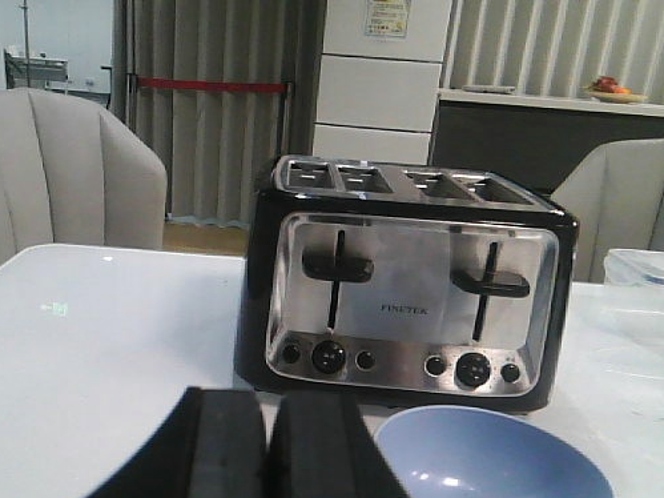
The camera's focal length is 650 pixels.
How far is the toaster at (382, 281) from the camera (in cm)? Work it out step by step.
Real span ≈ 24.6 cm
Opposite edges: (246, 266), (566, 303)
Span in pixels = √((566 − 246)² + (303 − 266)²) = 322 px
Depth = focal length × real span ÷ span in pixels = 650 × 24.6 ÷ 322 = 49.7 cm
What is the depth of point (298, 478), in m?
0.09
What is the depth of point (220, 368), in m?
0.59
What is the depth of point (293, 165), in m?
0.66
